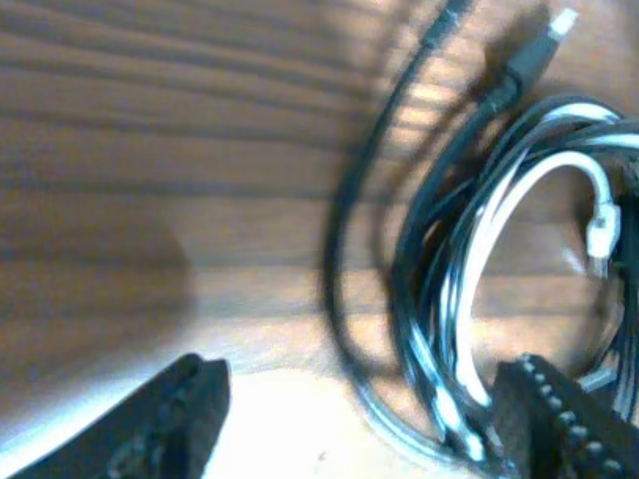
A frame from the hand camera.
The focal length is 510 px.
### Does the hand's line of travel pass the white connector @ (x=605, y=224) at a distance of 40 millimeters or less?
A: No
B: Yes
A

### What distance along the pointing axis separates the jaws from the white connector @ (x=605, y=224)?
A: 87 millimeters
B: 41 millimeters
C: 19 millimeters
A

